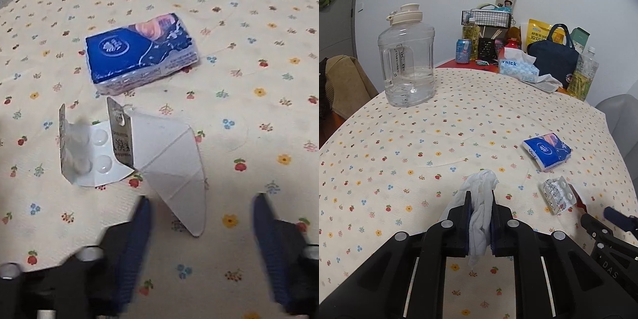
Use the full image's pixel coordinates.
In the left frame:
Looking at the picture, what's the actual width of the blue tissue packet near (140, 57), in millimeters? Tell me briefly.
Answer:
The blue tissue packet near (140, 57): about 71 mm.
